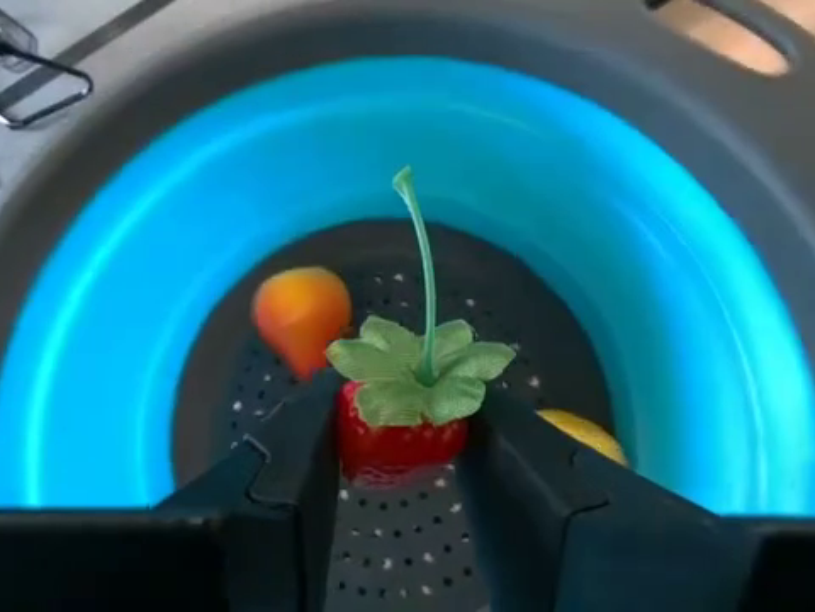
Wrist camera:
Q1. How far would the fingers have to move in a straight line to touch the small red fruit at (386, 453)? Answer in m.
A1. 0.022m

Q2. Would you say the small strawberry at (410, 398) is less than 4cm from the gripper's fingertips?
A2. yes

